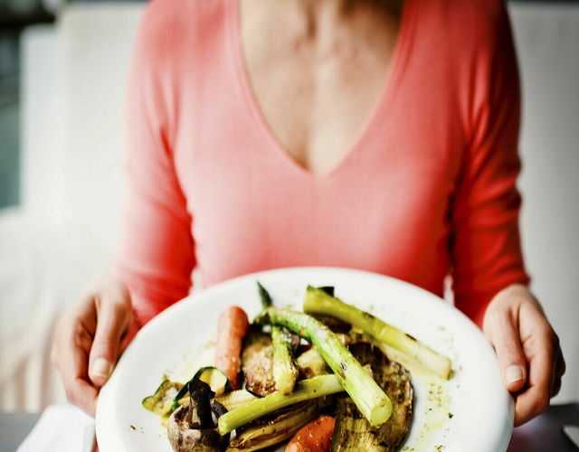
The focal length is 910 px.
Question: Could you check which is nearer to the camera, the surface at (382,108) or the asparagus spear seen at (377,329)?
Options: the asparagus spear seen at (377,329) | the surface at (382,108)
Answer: the asparagus spear seen at (377,329)

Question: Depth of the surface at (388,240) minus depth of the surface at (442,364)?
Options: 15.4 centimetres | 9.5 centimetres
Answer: 15.4 centimetres

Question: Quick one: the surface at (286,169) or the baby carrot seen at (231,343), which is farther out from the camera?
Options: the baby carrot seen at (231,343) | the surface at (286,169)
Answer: the surface at (286,169)

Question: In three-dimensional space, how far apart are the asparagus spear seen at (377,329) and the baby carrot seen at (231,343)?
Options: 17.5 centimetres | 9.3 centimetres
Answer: 9.3 centimetres

